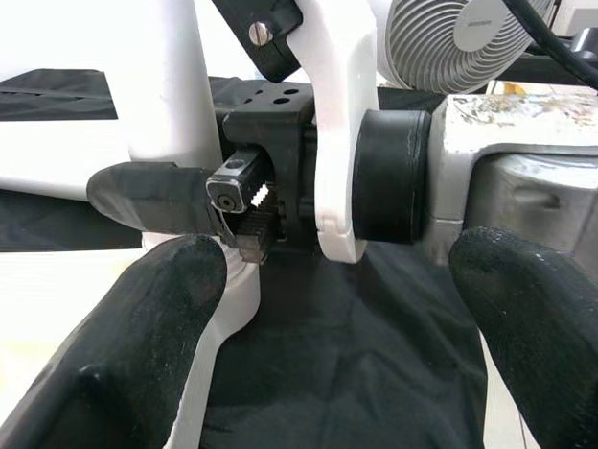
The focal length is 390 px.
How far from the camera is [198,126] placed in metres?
0.148

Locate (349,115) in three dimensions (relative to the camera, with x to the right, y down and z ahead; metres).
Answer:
(0.013, -0.029, 0.103)

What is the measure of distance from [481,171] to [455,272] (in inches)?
1.11

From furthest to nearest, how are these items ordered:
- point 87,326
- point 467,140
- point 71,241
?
point 71,241
point 467,140
point 87,326

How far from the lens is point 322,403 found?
16.0 cm

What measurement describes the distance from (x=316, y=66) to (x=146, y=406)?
0.083m

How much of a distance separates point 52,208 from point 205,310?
0.229 meters

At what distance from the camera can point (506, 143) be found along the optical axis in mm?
96

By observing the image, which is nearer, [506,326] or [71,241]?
[506,326]

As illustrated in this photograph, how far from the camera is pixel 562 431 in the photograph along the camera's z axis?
0.063 meters

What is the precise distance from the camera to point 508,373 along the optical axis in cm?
7.7

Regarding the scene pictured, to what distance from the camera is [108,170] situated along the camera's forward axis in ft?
0.483

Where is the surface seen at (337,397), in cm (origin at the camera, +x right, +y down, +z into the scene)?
(1.6, 7.2, 16.1)

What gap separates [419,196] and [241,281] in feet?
0.295

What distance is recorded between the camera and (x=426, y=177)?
0.362 ft

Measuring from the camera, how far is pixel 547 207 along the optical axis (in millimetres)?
95

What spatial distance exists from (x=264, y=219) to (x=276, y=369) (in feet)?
0.270

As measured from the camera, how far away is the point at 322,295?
0.670ft

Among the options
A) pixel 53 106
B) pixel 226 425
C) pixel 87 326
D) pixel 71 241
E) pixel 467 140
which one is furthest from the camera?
pixel 53 106

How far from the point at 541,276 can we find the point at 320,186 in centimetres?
5.9

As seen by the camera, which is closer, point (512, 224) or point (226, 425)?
point (512, 224)

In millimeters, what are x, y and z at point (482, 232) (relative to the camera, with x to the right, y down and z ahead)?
(42, 2, 89)

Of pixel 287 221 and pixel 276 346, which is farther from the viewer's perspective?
pixel 276 346
